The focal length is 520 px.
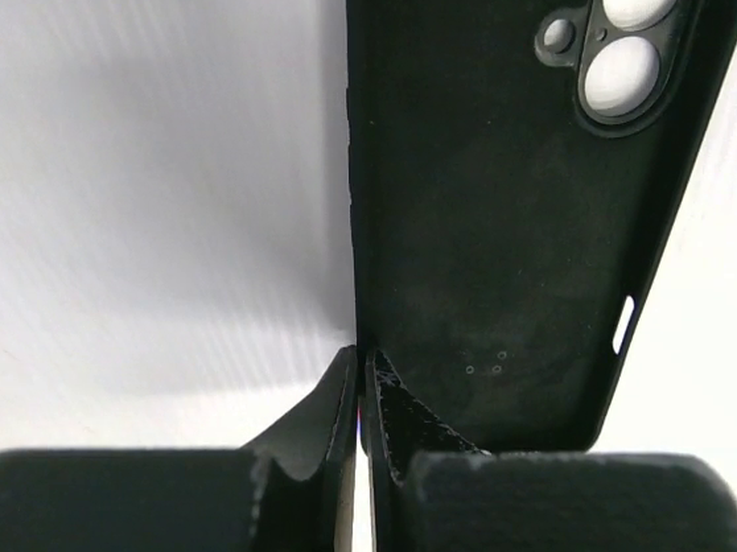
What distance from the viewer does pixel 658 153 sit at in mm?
124

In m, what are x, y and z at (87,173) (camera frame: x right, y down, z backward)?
(-0.065, -0.024, -0.120)

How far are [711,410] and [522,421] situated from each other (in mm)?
77

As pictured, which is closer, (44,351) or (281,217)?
(281,217)

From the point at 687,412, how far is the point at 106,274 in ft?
0.66

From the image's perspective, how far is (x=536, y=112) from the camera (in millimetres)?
117

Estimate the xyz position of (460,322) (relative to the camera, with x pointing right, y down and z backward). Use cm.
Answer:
(2.6, 1.3, -14.7)

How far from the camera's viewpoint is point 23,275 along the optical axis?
0.14 metres

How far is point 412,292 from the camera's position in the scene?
140mm

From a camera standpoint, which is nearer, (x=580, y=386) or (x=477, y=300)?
(x=477, y=300)

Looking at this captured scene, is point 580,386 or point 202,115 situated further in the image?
point 580,386

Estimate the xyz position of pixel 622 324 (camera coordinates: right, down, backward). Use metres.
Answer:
(0.076, 0.014, -0.153)

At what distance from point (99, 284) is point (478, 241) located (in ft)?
0.33

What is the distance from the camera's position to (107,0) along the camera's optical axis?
0.10 meters

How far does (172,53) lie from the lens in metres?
0.11

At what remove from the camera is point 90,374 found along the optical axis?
0.16m

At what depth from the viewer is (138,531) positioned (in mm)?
30

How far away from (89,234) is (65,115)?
1.18 inches

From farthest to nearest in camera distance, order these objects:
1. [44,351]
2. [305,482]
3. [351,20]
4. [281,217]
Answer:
[44,351], [281,217], [351,20], [305,482]

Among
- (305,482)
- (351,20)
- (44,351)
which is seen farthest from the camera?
(44,351)

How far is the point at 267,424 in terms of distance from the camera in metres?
0.18

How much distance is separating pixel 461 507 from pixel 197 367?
0.465ft

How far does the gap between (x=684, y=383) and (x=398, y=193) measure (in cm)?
13.0
